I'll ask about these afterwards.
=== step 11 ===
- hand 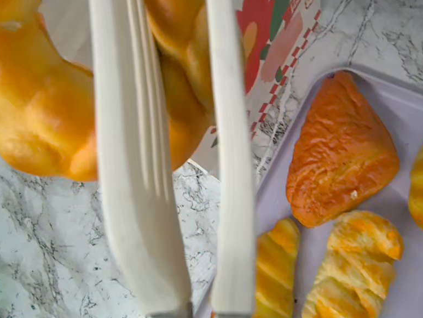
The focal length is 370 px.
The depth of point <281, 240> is 34.9 centimeters.
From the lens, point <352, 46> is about 40.3 centimeters away.
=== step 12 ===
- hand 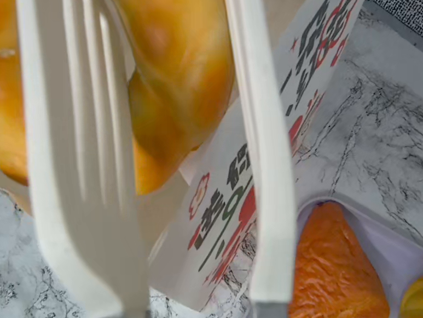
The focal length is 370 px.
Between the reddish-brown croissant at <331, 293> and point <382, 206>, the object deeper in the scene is point <382, 206>.
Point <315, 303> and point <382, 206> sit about 13.6 centimeters from each other.
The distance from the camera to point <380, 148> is 40.9 centimeters.
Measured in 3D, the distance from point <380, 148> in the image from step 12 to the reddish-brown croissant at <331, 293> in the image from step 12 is 17.5 centimeters.
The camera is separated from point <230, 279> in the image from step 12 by 36.4 centimeters.
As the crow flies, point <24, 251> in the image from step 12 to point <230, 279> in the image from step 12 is 21.7 centimeters.
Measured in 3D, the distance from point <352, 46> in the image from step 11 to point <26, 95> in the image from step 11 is 37.1 centimeters.
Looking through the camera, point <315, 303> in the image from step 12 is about 31.0 centimeters away.
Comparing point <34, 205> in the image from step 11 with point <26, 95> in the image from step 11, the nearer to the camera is point <26, 95> in the image from step 11.
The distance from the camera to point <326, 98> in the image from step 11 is 36.0 centimeters.
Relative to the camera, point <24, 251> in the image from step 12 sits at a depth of 38.3 centimeters.
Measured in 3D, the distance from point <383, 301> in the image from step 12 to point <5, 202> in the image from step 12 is 39.6 centimeters.
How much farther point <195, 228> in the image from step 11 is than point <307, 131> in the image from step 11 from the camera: 5.3 centimeters.
